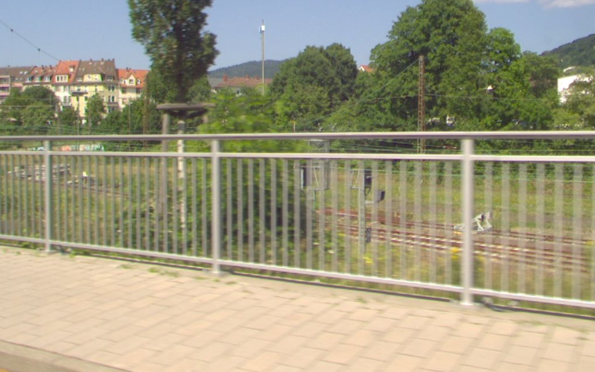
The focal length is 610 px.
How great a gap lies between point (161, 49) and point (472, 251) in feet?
116

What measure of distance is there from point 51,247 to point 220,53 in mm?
3076

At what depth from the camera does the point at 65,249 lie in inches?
310

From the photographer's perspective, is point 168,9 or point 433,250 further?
point 433,250

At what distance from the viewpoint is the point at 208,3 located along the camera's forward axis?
7938 millimetres

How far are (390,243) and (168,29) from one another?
35791 millimetres

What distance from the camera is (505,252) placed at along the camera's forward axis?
39.7m

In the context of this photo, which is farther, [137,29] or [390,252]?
[390,252]

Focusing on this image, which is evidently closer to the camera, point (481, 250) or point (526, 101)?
point (481, 250)

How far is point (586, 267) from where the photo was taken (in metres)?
35.2

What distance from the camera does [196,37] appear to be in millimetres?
7704

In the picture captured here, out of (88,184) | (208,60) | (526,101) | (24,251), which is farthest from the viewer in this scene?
(526,101)

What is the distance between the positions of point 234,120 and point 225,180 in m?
0.85

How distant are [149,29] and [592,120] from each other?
72480mm

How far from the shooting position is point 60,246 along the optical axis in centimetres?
719

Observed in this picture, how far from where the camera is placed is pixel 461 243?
41.9m

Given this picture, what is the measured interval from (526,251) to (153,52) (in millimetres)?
36527

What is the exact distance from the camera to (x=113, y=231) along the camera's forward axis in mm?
6727

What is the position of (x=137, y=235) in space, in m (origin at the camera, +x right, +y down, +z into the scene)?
(-2.03, 0.59, 7.95)

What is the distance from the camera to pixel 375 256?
121ft

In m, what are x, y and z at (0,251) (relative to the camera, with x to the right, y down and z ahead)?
(-3.41, 0.71, 7.28)

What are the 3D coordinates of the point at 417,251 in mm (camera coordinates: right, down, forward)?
(7713, 3960, 39450)

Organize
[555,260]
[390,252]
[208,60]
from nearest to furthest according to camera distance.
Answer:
1. [208,60]
2. [555,260]
3. [390,252]
